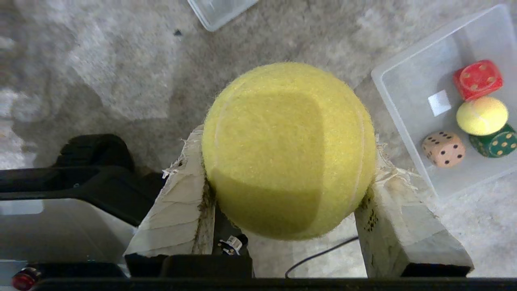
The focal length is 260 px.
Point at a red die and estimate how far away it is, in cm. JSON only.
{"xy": [478, 79], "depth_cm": 39.6}
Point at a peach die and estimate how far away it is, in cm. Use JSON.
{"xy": [443, 148], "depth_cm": 44.5}
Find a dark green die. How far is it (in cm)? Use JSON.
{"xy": [494, 142], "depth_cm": 43.5}
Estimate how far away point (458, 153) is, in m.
0.446
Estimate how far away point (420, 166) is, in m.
0.508
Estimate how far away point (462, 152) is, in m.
0.446
